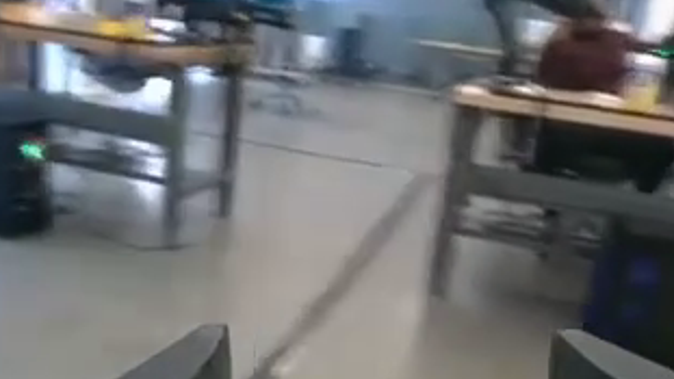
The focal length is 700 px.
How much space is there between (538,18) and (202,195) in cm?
194.3

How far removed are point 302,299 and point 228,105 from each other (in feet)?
4.730

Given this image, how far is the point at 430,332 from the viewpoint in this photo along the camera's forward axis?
2549 millimetres

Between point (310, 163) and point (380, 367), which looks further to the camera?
point (310, 163)

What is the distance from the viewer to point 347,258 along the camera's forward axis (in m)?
3.172

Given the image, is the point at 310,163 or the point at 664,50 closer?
the point at 664,50

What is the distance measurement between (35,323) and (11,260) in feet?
1.961

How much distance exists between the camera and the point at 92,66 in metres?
3.310

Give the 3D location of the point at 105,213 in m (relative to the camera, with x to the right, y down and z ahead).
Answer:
(-1.162, 0.123, 3.501)

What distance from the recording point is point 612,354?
0.304 feet

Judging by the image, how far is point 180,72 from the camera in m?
3.117

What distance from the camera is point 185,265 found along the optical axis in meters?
2.983

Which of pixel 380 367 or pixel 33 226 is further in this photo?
pixel 33 226

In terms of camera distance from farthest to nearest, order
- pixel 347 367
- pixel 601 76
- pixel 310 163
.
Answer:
pixel 310 163, pixel 601 76, pixel 347 367

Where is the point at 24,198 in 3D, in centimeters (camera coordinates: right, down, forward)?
(-138.8, 4.1, 309.9)

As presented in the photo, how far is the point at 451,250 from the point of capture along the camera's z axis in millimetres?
3132

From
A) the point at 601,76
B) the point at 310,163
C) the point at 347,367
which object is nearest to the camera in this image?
the point at 347,367

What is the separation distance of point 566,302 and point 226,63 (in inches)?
73.34

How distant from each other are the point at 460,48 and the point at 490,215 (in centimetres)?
188.1

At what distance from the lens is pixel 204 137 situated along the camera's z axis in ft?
13.540

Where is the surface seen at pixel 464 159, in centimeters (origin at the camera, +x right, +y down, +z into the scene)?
(53.3, -12.3, 295.8)

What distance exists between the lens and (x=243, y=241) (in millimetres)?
3281

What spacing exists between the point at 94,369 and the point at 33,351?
0.237 m
